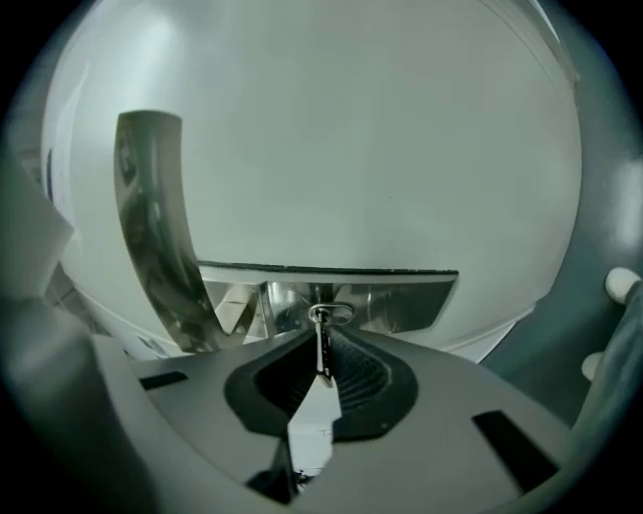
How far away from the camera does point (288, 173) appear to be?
0.090 metres

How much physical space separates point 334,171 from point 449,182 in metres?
0.093

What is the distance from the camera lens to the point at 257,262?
0.379ft

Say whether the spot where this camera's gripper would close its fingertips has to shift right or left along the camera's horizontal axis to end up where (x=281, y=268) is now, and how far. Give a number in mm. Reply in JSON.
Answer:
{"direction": "left", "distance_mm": 26}

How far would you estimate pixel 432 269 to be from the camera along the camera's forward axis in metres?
0.127

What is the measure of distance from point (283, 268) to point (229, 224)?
0.175 ft

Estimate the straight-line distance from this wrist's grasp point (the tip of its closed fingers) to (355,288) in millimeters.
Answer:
48

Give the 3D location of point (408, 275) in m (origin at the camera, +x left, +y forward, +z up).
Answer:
(-0.076, 0.125, -0.019)

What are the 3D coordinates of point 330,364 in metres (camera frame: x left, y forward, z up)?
(-0.005, 0.100, -0.083)

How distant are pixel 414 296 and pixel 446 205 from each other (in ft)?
0.291

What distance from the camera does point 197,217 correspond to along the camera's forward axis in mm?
98

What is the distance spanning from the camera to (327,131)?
80 millimetres

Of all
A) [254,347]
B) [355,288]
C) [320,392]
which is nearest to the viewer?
[254,347]

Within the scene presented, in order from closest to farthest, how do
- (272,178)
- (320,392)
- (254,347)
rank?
(254,347), (272,178), (320,392)

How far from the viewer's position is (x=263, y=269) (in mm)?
118

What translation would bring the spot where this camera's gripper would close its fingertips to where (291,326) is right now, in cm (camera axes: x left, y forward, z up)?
(2.3, 3.1, -1.7)

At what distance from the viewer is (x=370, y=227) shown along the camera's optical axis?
0.108m

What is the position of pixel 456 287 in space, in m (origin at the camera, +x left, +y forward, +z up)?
(-0.155, 0.142, -0.038)

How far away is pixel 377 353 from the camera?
0.218ft

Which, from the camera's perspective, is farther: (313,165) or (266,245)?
(266,245)

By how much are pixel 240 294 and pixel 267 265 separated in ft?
0.145

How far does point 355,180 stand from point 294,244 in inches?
2.42

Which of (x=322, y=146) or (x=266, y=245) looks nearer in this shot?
(x=322, y=146)

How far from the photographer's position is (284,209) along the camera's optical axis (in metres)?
0.100

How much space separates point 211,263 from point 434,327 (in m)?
0.274

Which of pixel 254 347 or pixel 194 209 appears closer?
pixel 254 347

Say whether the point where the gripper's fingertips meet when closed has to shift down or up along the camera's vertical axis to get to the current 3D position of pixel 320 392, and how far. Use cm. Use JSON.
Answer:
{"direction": "down", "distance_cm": 33.8}
